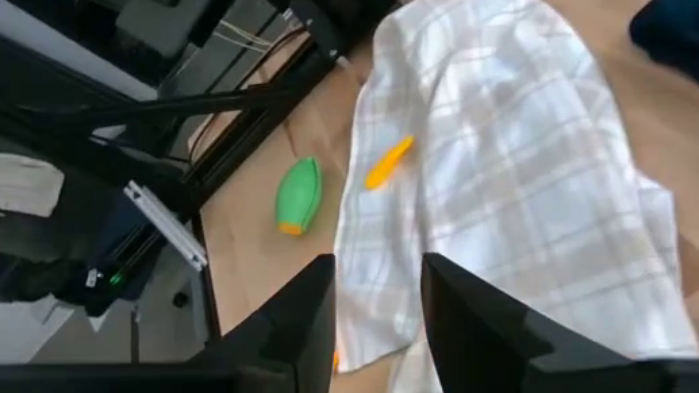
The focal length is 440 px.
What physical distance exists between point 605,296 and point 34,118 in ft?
1.929

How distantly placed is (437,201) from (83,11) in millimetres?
3539

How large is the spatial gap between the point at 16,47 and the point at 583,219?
3132 millimetres

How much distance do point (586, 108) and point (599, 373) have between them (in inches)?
12.37

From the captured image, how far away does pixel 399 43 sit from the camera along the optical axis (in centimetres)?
44.4

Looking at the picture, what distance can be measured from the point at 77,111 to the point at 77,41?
3082mm

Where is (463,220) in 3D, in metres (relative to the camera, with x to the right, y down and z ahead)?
(0.090, 0.019, 0.352)

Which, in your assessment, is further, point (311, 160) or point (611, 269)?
point (311, 160)

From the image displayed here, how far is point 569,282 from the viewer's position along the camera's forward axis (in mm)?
277

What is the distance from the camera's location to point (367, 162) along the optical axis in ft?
1.532

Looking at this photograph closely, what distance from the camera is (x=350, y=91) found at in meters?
0.547

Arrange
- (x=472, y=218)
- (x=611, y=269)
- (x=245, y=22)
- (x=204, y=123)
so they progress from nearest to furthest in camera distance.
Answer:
1. (x=611, y=269)
2. (x=472, y=218)
3. (x=204, y=123)
4. (x=245, y=22)

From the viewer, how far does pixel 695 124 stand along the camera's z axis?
0.291m

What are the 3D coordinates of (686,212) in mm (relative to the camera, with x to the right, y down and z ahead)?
(209, 10, 275)

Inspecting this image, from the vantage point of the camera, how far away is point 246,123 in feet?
2.119

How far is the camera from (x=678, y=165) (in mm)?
288

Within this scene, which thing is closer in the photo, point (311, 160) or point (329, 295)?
point (329, 295)

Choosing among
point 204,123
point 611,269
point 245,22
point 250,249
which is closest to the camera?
point 611,269

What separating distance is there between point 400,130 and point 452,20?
0.374ft

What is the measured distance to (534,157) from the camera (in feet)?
1.062

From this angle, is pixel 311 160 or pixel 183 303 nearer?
pixel 311 160

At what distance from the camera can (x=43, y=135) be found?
51.4 cm

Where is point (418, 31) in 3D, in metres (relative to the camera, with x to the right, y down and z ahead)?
(0.066, -0.160, 0.425)
